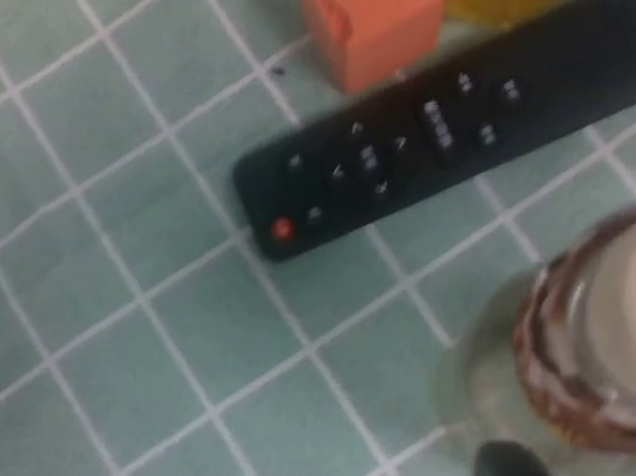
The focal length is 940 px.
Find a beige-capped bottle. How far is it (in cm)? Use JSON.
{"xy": [610, 350], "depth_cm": 15.9}
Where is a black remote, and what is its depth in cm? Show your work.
Position in the image: (599, 53)
Edge pixels: (433, 68), (482, 171)
Size in the image = √((482 - 433)² + (171 - 68)²) = 114 px
Actual size ≈ 4.2 cm
Distance = focal length · actual size / size in the image = 940 · 4.2 / 114 = 34.6 cm
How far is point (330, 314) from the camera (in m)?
0.34
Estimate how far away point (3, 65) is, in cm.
36.9
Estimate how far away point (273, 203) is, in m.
0.34
